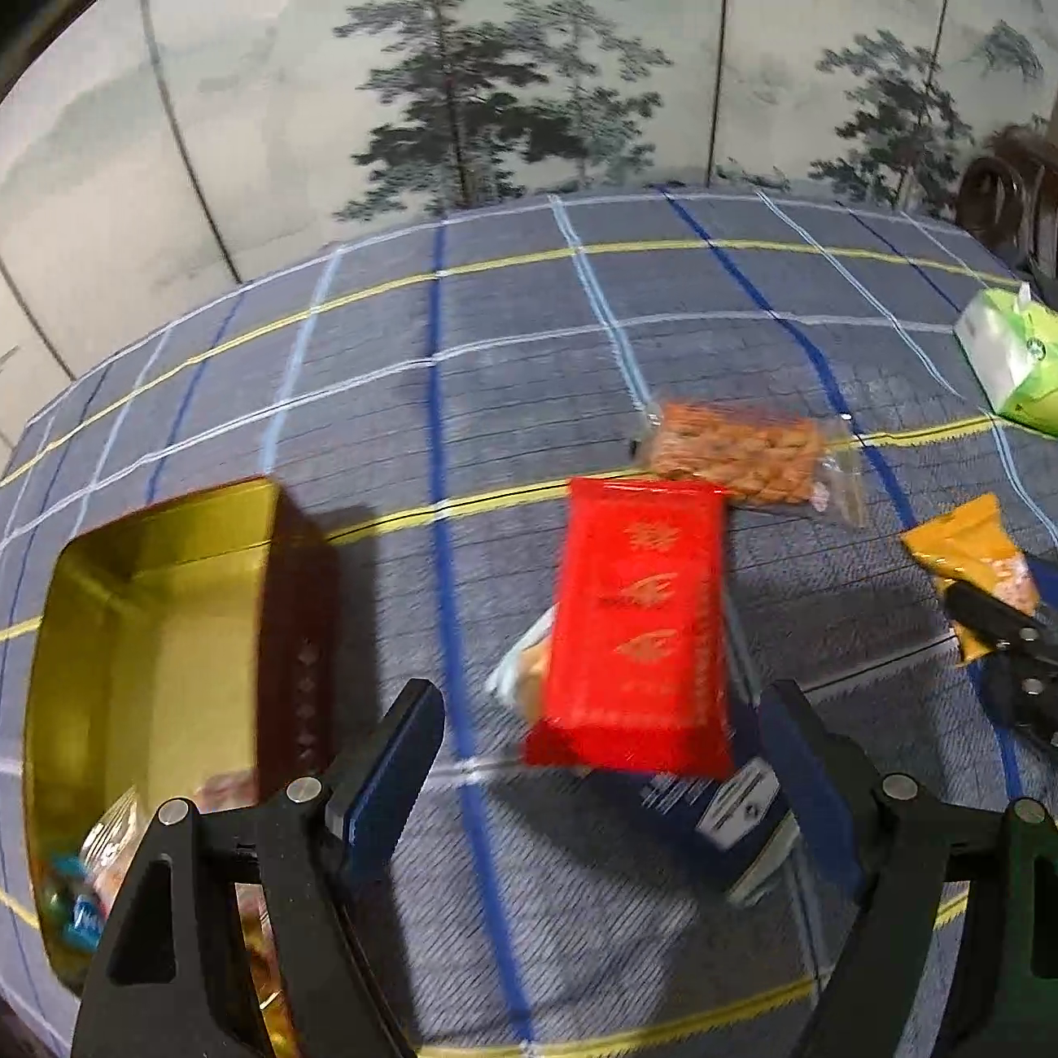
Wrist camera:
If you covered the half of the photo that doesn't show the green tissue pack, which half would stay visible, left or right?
right
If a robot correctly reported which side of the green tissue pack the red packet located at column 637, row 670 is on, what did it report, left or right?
left
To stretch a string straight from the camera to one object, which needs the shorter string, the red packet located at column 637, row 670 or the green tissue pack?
the red packet
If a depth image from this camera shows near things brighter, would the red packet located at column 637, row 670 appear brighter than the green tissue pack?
yes
